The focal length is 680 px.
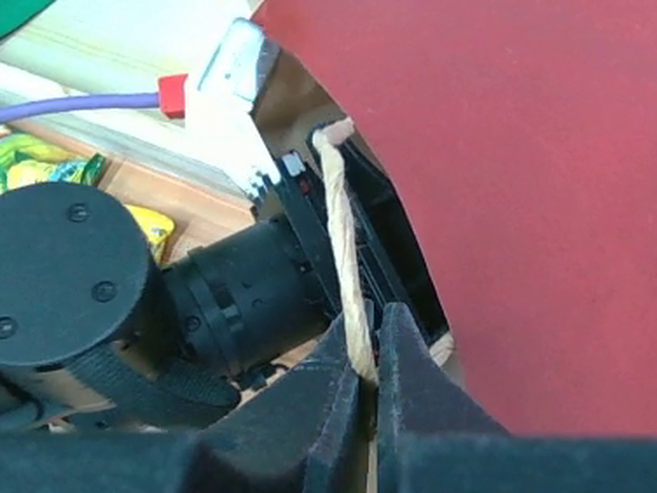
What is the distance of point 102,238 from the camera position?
21.1 cm

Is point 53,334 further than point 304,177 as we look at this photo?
No

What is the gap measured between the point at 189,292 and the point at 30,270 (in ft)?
0.208

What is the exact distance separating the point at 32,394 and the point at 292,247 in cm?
10.4

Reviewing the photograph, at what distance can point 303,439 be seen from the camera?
3.00 inches

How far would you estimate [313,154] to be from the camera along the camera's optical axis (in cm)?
29.0

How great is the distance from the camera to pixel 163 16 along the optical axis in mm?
494

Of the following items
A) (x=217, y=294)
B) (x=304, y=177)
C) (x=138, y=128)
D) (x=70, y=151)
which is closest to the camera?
(x=217, y=294)

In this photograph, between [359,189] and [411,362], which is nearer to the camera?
[411,362]

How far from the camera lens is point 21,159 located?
0.447 m

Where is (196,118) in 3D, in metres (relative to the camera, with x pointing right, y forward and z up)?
(-0.056, 0.301, 0.056)

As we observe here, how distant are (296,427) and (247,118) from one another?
8.85 inches

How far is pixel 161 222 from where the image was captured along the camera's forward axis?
43.2 centimetres

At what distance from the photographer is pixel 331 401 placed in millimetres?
90

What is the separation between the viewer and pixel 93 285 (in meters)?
0.205

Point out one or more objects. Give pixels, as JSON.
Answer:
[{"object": "twisted paper handle", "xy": [341, 235]}]

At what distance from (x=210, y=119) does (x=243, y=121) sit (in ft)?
0.052

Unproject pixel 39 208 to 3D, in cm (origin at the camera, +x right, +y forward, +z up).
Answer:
(-8.6, 21.4, 1.1)
